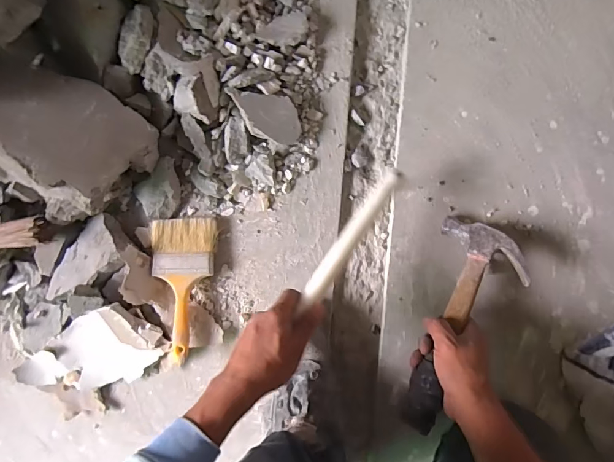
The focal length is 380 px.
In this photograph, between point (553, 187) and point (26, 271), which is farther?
point (26, 271)

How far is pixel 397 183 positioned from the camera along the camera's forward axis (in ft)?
1.603

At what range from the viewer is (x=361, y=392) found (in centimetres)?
59.5

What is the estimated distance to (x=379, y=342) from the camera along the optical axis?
583 millimetres

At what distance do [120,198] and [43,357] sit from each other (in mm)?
279

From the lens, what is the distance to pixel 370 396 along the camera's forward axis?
591 millimetres

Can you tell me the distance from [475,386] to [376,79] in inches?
17.63

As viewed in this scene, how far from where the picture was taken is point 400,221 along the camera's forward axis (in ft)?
1.859

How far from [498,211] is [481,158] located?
0.080 m

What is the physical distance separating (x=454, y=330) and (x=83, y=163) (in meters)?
0.534

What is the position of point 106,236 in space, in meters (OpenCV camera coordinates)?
(-0.306, 0.008, 0.583)

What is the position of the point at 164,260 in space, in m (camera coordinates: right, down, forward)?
(-0.219, 0.046, 0.584)

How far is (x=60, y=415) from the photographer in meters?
0.644

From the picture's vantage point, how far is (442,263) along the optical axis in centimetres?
55.7

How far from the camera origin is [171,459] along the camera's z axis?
0.346 m

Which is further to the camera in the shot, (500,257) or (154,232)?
(154,232)

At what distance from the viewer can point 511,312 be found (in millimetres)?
545

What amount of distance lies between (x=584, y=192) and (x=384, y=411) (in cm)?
42.6

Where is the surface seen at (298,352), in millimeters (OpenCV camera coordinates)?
(-10, 139, 435)

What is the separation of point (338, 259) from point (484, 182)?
0.249m
